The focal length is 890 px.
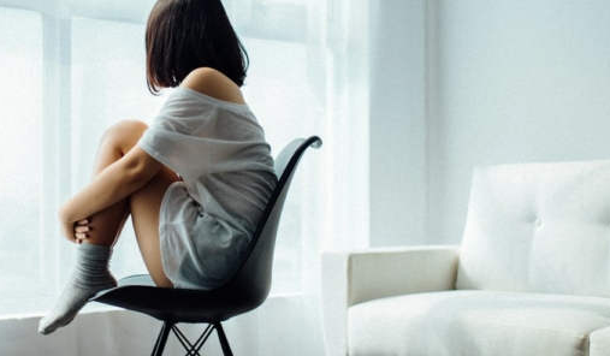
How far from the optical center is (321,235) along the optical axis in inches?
123

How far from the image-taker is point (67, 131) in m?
2.46

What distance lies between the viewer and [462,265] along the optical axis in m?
3.01

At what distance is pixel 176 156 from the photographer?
1847mm

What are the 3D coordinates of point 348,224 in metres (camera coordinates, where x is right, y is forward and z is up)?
(0.15, 3.22, -0.16)

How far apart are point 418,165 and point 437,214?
225 millimetres

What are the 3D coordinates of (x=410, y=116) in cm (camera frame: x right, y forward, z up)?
(40, 353, 24)

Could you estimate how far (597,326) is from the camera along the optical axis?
7.21 feet

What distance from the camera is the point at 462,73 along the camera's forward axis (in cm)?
357

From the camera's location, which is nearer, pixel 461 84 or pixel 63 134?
pixel 63 134

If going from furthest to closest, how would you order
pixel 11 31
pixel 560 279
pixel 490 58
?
pixel 490 58
pixel 560 279
pixel 11 31

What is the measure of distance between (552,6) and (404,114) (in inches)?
25.6

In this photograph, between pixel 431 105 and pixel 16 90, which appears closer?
pixel 16 90

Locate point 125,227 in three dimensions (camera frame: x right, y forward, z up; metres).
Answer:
(-0.53, 2.59, -0.15)

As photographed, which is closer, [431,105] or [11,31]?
[11,31]

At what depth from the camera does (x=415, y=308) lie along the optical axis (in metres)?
2.51

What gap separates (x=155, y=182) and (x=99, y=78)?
2.30 ft

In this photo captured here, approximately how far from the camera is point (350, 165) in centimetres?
326

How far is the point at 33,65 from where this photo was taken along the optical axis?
94.0 inches

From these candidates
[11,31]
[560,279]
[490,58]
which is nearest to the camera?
[11,31]

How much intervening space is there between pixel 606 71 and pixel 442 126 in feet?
2.30

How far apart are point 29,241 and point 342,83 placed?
52.6 inches

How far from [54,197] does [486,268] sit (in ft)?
4.55
